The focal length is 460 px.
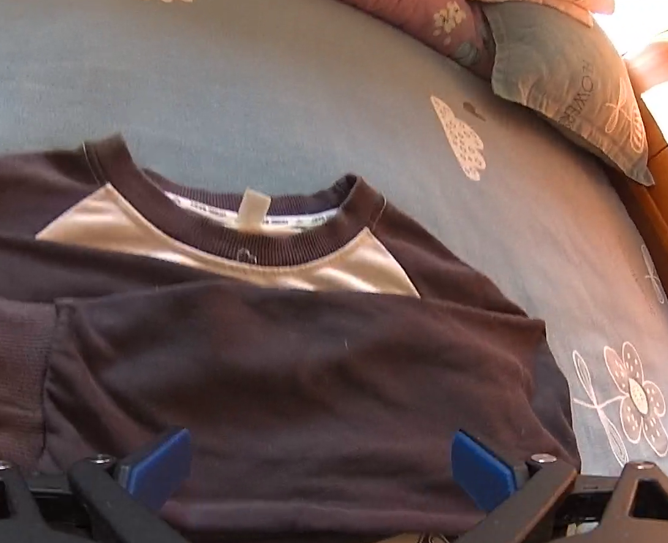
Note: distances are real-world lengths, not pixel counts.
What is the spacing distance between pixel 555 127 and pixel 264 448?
2.379 ft

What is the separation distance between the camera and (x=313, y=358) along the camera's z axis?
8.80 inches

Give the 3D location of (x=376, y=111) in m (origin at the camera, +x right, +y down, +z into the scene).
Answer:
(0.041, -0.155, 0.423)

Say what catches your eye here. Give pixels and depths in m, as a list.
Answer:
- sweatshirt (267, 353): 0.211 m

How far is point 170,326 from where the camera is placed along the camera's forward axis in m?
0.194

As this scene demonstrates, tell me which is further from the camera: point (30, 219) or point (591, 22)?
point (591, 22)

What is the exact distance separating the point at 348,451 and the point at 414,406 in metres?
0.052

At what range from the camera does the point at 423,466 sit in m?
0.220

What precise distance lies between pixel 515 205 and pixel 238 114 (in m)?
0.313

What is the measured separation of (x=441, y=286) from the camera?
312mm

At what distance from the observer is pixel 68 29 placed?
11.17 inches

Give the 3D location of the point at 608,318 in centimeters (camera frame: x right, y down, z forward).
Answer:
(33.4, 4.8, 48.0)

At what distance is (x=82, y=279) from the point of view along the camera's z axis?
19.2 centimetres

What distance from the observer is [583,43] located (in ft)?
2.009

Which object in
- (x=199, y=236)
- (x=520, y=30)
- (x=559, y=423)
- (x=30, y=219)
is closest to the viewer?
(x=30, y=219)

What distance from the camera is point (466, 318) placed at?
0.302 metres

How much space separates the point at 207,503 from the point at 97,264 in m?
0.122

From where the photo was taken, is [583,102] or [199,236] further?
[583,102]
